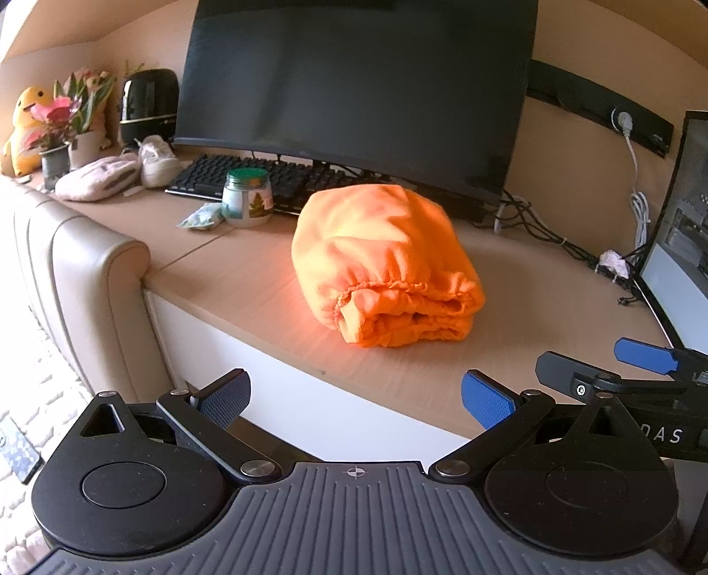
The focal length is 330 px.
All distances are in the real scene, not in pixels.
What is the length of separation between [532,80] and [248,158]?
0.62 metres

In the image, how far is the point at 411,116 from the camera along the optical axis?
19.10 inches

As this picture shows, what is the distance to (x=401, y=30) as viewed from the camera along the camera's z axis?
423mm

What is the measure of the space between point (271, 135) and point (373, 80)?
0.764ft

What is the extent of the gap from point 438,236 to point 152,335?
0.47 metres

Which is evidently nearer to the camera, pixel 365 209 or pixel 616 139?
pixel 365 209

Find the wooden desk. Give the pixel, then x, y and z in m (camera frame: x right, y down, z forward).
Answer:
(248, 283), at (-0.136, -0.014, 0.421)

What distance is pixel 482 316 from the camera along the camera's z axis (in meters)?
0.40

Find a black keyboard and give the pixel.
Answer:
[275, 177]

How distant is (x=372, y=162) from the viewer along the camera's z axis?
0.54 metres

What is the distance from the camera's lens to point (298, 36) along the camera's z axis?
48.9cm

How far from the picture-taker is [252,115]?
0.60 m

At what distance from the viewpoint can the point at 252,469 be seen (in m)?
0.06

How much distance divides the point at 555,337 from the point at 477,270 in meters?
0.16

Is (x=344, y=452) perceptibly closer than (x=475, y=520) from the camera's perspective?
No

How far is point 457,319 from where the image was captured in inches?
13.58

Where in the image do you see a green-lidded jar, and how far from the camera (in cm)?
(247, 197), 51.3 cm

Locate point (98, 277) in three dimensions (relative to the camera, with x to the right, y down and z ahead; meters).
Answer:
(-0.372, -0.024, 0.386)

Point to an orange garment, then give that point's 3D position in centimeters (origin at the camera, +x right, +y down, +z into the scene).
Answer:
(381,261), at (2.8, -3.3, 33.6)

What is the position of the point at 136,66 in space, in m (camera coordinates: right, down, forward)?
(-0.864, -0.912, 0.890)

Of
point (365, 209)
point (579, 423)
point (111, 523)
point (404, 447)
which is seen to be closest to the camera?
point (111, 523)

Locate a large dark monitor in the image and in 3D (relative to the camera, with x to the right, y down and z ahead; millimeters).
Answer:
[354, 89], at (2, -353, 500)
